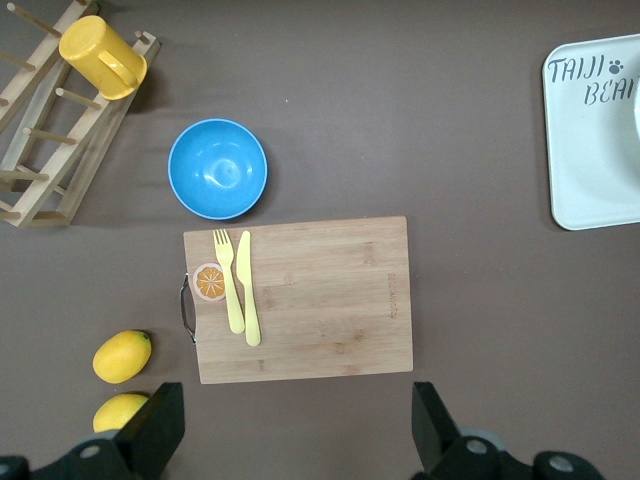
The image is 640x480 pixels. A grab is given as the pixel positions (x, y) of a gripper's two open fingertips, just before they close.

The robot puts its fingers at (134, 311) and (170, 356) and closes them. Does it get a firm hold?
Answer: No

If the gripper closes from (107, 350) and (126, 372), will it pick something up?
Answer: No

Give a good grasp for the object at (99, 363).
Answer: [[108, 331], [144, 376]]

